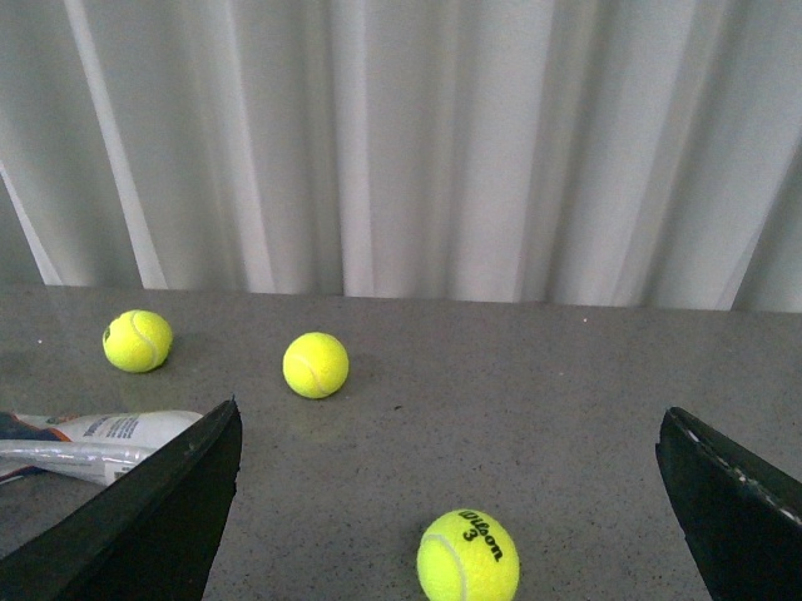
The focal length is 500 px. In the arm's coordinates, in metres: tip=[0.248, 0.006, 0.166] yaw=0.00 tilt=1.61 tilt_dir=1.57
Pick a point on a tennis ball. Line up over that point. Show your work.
Tennis ball: at (469, 562)
Where the gripper would land: below the image
Offset right in the image ≈ 0.030 m
Offset up in the image ≈ 0.119 m
Image right, in the arm's axes = (cos(yaw), sin(yaw)) = (cos(0.00), sin(0.00)) = (1.000, 0.000)
Image up, in the arm's axes = (-sin(yaw), cos(yaw)) = (0.000, 1.000)
Move = offset right × image right + offset up × image up = 0.030 × (1.000, 0.000) + 0.119 × (0.000, 1.000) = (0.030, 0.119) m
Goal = tip + move = (0.248, 0.006) + (0.030, 0.119) = (0.278, 0.125) m
Distance to move = √(0.030² + 0.119²) = 0.123 m
Lined up before the move (within 0.02 m)? 0.123 ≥ 0.02, so no
